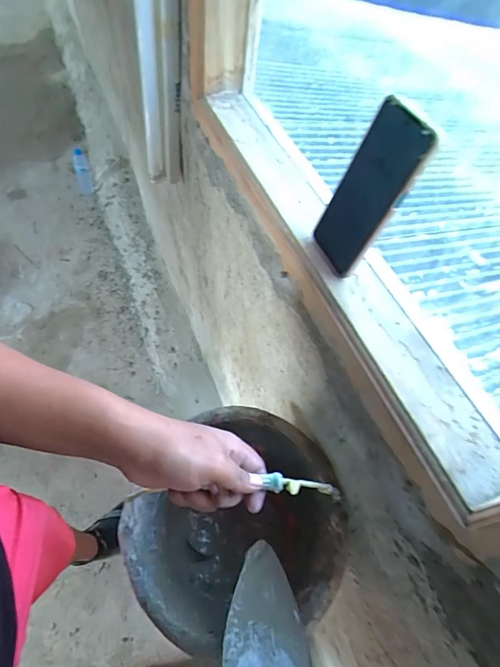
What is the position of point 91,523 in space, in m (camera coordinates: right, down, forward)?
(-0.487, 0.584, 1.207)

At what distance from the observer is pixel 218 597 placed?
0.60 metres

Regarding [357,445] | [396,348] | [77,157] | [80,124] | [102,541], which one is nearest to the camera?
[396,348]

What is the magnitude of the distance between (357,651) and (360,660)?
0.073ft

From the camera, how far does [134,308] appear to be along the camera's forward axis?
1.66 metres

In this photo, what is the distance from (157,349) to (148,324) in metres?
0.13

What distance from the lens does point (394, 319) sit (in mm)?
422

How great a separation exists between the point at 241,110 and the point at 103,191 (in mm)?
1603

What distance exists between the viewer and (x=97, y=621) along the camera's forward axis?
1.08 meters

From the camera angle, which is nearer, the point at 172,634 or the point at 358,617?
the point at 172,634

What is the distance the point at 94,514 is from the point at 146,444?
43.57 inches

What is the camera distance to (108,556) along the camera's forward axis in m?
1.17

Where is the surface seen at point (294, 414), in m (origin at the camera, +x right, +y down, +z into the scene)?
(0.075, 0.136, 0.663)

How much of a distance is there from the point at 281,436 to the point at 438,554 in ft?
0.88

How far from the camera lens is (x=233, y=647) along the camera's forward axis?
378 mm

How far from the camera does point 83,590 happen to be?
112.5 cm

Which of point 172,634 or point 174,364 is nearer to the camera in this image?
point 172,634

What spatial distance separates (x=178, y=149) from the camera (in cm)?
85.6

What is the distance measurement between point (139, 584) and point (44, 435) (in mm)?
255

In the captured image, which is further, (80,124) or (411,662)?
(80,124)

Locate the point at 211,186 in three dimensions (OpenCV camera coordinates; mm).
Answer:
(-68, -265, 707)

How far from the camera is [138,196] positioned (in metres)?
1.95

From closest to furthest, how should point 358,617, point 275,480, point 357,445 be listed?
1. point 275,480
2. point 357,445
3. point 358,617
